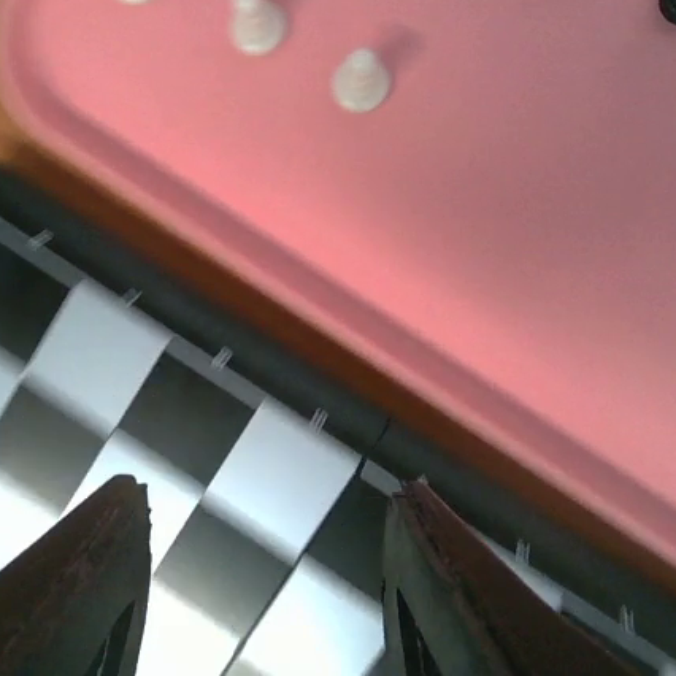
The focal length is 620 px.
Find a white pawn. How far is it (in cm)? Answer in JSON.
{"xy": [362, 81], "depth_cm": 17.9}
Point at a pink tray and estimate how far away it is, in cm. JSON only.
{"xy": [535, 238], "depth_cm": 17.6}
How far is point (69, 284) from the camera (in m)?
0.180
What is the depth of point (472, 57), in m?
0.176
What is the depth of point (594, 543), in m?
0.171
